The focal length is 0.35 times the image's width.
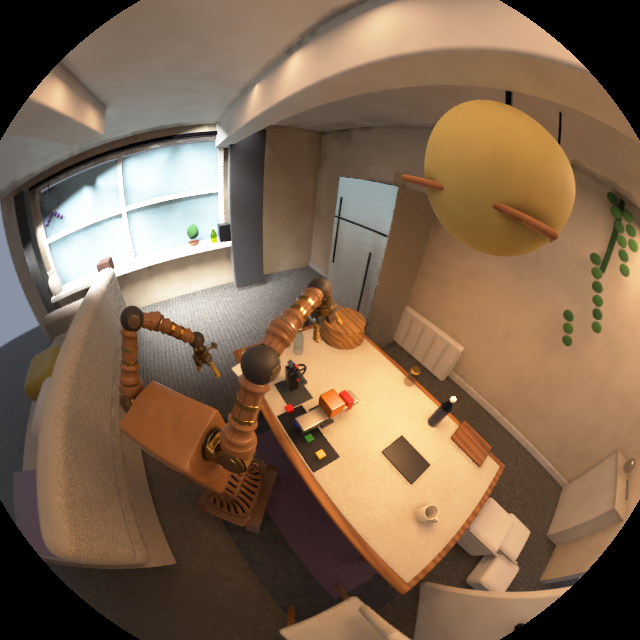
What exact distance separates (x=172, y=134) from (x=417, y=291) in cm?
390.8

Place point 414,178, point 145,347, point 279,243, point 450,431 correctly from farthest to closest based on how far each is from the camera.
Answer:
point 279,243, point 145,347, point 450,431, point 414,178

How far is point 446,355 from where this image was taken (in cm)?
211.0

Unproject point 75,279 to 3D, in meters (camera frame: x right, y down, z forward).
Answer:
(-3.719, -0.616, 1.821)

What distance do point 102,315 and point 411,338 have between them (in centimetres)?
330.0

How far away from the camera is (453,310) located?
2.154 metres

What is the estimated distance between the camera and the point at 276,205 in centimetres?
331.8

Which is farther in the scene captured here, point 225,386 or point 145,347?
point 145,347

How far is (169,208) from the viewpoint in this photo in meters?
2.354

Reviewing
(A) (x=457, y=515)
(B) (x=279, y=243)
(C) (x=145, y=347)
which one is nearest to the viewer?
(A) (x=457, y=515)

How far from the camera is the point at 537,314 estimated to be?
1.325 m

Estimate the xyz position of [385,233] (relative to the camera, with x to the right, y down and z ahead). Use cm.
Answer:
(52.7, -69.5, 163.3)

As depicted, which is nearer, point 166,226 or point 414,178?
point 414,178

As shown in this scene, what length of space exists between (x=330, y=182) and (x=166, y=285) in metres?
3.179

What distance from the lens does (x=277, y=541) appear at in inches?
37.75

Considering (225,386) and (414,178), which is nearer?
(414,178)

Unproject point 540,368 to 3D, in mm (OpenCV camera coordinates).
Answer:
(2149, 473, 1348)

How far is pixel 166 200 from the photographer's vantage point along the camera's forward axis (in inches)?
87.58

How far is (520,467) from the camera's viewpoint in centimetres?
128.4

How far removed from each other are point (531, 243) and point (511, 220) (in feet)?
0.368

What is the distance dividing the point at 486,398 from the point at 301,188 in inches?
163.77

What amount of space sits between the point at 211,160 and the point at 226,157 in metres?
0.229

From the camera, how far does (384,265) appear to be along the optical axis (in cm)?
179.6
